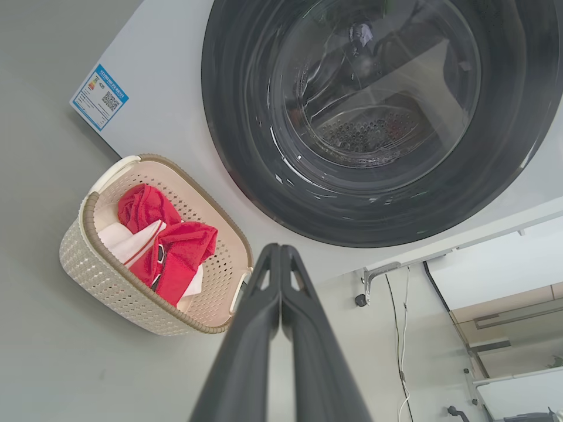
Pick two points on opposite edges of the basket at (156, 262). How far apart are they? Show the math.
Real size ≈ 24.0 cm
Opposite edges: (121, 315), (204, 191)
Size in pixels = sqrt((204 - 121)^2 + (315 - 191)^2) = 149 px
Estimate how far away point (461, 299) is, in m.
3.406
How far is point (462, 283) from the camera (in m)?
3.281
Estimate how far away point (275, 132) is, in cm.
45.1
